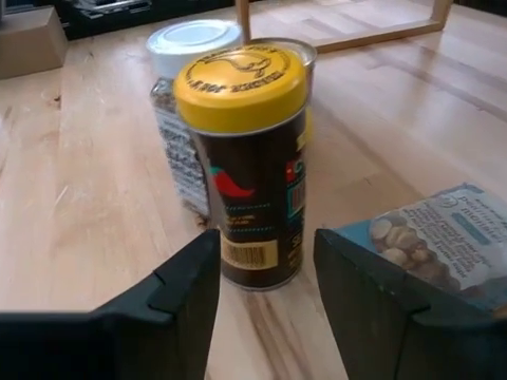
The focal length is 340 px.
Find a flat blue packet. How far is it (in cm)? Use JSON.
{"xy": [461, 245], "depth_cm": 15.5}
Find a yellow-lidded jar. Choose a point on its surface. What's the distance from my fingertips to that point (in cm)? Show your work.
Where the fingertips would meet: at (271, 248), depth ≈ 10.9 cm
Yellow-lidded jar: at (248, 158), depth ≈ 12.1 cm
Ahead = object depth - fingertip depth = 12.1 - 10.9 = 1.2 cm
Right of the fingertips ≈ -0.7 cm
Down from the fingertips ≈ -3.0 cm
Total distance = √(ahead² + right² + down²) = √(1.2² + (-0.7)² + (-3.0)²) = 3.3 cm
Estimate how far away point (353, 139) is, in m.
0.263
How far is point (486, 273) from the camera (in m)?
0.145
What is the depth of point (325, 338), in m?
0.155
